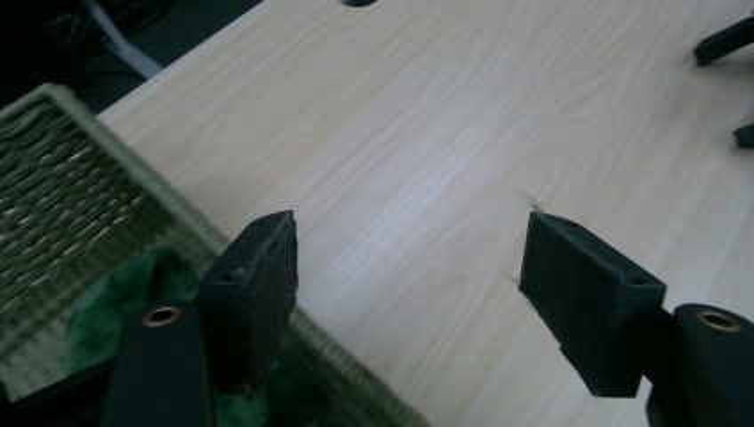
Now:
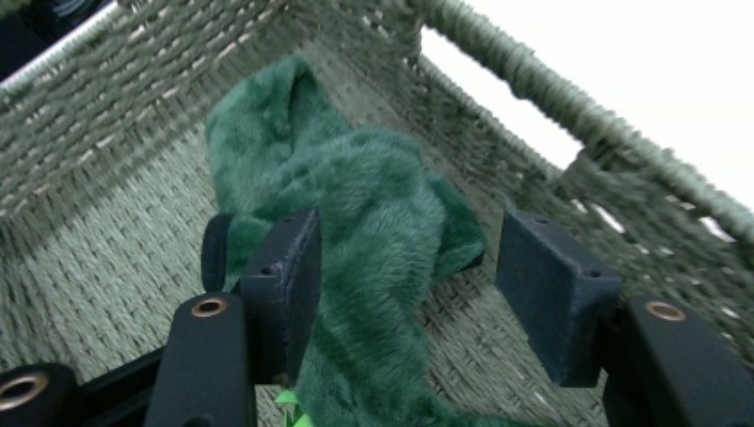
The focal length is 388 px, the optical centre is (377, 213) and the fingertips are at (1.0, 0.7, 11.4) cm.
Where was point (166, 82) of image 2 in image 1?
[33, 273]
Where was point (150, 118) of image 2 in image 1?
[15, 309]
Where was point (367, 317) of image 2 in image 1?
out of view
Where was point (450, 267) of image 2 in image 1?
out of view
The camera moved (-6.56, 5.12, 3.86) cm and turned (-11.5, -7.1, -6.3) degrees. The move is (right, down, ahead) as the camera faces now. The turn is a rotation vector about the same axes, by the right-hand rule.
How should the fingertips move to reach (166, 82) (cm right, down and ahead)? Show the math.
Match in image 1: (33, 273)
Lens distortion: small
With the camera's turn undone = (33, 273) rotated by (11.5, 7.1, 6.3) degrees = (111, 161)
Parallax in y = 161 − 82 = 79 px
Pixels from centre = 161 − 213 = -52 px
Depth = (focal length × move down − pixels from centre × move ahead) ÷ parallax = (388 × 5.12 − (-52) × 3.86) ÷ 79 = (1986.56 − (-200.72)) ÷ 79 = 2187.28 ÷ 79 = 27.7 cm
Right of the camera ≈ -15.2 cm
Down from the camera ≈ -9.5 cm
Offset = (right, down, depth) − fingertips = (-15.2, -9.5, 27.7) − (1.0, 0.7, 11.4) = (-16.2, -10.2, 16.3) cm
Would closing now pinch that exact spot? no
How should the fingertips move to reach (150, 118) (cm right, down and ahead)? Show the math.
Match in image 1: (15, 309)
Lens distortion: small
With the camera's turn undone = (15, 309) rotated by (11.5, 7.1, 6.3) degrees = (98, 191)
Parallax in y = 191 − 118 = 73 px
Pixels from centre = 191 − 213 = -22 px
Depth = (focal length × move down − pixels from centre × move ahead) ÷ parallax = (388 × 5.12 − (-22) × 3.86) ÷ 73 = (1986.56 − (-84.92)) ÷ 73 = 2071.48 ÷ 73 = 28.4 cm
Right of the camera ≈ -16.8 cm
Down from the camera ≈ -7.1 cm
Offset = (right, down, depth) − fingertips = (-16.8, -7.1, 28.4) − (1.0, 0.7, 11.4) = (-17.8, -7.8, 17.0) cm
Would closing now pinch that exact spot? no
